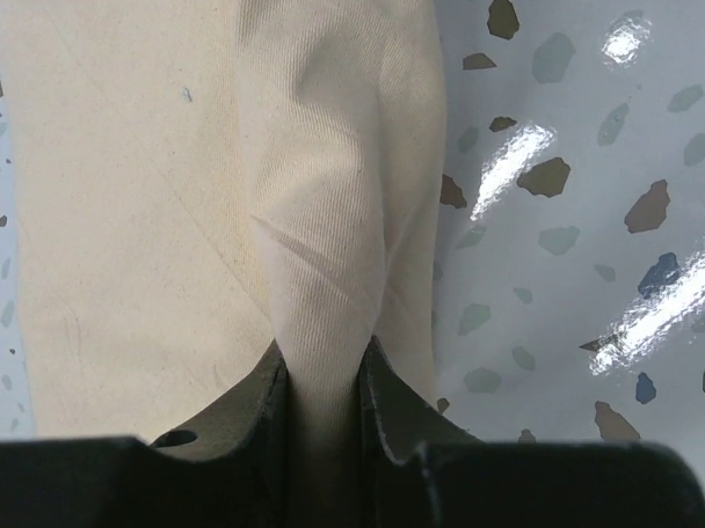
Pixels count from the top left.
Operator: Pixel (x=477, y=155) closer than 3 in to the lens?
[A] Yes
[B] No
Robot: B
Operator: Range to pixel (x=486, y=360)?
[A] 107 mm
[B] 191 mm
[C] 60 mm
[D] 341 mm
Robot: B
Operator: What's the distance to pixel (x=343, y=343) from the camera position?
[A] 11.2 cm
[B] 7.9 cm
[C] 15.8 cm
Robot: A
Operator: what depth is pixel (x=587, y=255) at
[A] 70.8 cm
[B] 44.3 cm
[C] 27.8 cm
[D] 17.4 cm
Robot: D
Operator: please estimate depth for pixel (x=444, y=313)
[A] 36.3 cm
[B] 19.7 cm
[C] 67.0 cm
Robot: B
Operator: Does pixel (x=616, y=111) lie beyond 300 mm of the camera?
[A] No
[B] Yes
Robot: A
